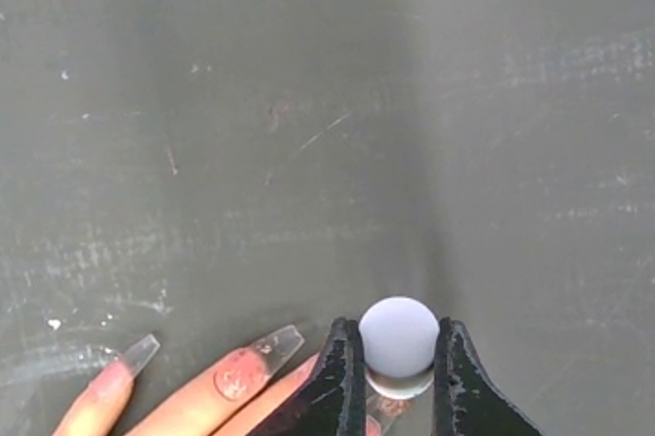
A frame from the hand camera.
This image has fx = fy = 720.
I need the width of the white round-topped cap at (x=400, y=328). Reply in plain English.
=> Best guess: 0.5in.
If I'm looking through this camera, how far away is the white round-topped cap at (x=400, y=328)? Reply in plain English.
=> 5.1in.
